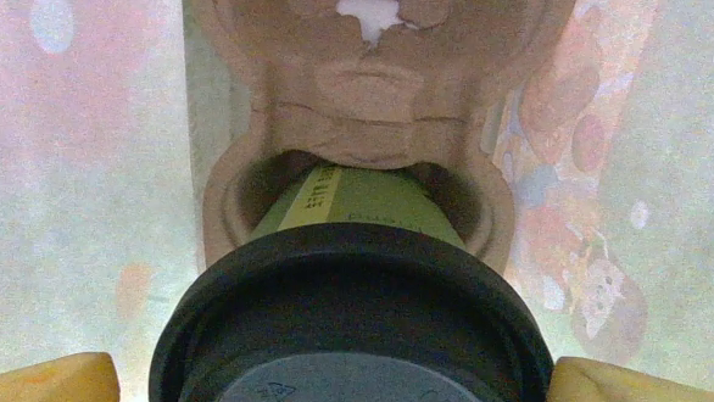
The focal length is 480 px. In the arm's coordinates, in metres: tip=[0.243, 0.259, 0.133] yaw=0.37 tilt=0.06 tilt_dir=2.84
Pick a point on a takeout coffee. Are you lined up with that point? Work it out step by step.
Takeout coffee: at (350, 305)
Going straight down, the gripper lands at: (335, 378)
Offset right in the image ≈ 0.002 m
Offset up in the image ≈ 0.019 m
Image right, in the arm's axes = (cos(yaw), sin(yaw)) = (cos(0.37), sin(0.37)) = (0.932, 0.362)
Image up, in the arm's axes = (-sin(yaw), cos(yaw)) = (-0.362, 0.932)
Move = offset right × image right + offset up × image up = 0.002 × (0.932, 0.362) + 0.019 × (-0.362, 0.932) = (-0.005, 0.018) m
New position = tip + move = (0.243, 0.259) + (-0.005, 0.018) = (0.238, 0.277) m
Distance to move = √((-0.005)² + 0.018²) = 0.019 m
Lined up (within 0.02 m)? 0.019 < 0.02, so yes
